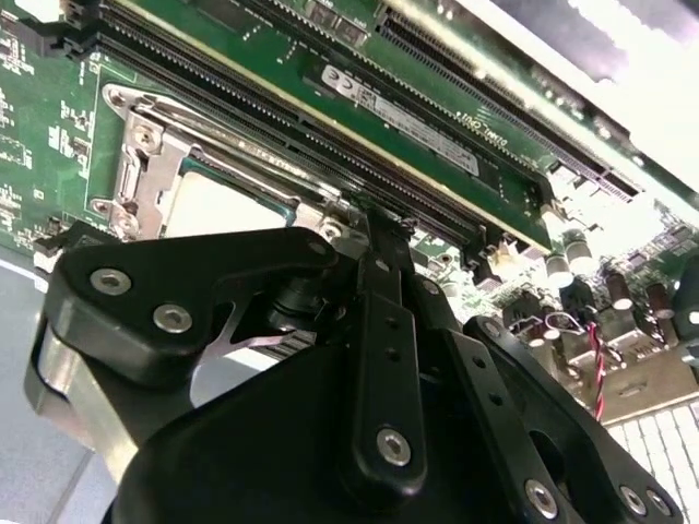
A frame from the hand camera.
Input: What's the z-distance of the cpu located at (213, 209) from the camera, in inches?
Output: 6.1
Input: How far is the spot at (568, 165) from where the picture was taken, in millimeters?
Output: 122
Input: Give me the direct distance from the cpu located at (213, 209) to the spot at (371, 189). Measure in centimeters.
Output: 5.8
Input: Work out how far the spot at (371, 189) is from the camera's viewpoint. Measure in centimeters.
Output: 14.3
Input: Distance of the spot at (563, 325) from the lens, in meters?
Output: 0.173
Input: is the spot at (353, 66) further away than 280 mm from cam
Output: no
